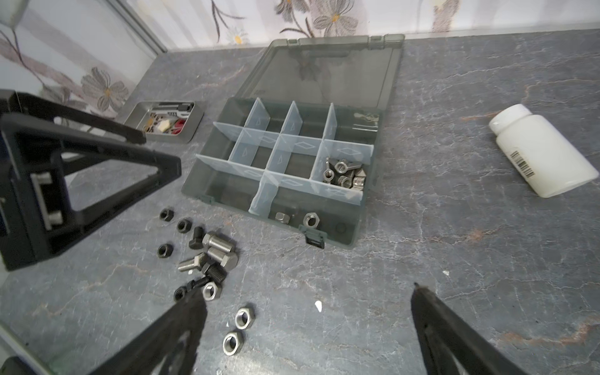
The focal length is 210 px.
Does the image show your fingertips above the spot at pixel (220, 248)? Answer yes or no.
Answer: no
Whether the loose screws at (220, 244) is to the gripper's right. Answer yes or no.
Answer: no
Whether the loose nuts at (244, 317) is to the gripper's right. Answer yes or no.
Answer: no
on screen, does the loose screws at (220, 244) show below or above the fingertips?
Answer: above
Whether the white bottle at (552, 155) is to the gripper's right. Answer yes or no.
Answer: yes
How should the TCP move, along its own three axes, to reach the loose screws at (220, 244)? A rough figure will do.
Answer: 14 centimetres to the left; 14 centimetres down; 20 centimetres forward
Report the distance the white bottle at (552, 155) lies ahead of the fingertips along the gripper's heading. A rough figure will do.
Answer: approx. 16 centimetres
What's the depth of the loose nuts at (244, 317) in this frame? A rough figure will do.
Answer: approx. 30 centimetres
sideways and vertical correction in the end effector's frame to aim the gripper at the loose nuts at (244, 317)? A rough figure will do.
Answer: 9 centimetres to the left; 21 centimetres down
